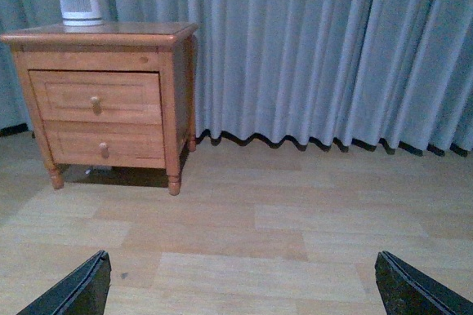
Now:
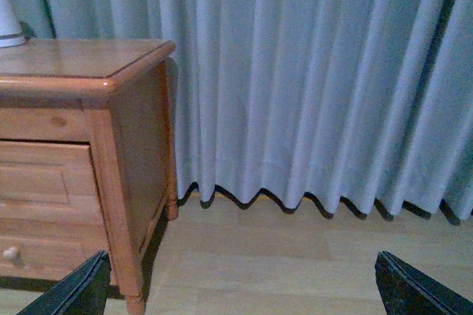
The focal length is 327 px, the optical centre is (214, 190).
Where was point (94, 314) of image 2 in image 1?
on the gripper
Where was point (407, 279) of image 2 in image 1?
on the gripper
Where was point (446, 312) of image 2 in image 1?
on the gripper
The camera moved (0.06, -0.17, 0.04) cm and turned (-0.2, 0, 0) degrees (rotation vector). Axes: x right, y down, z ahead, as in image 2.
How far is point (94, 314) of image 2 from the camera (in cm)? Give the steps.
Match in image 1: it moves with the camera, so can't triangulate
Estimated depth ~ 8.8 cm
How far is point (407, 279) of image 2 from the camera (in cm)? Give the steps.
Match in image 1: it moves with the camera, so can't triangulate
Estimated depth ~ 8.6 cm
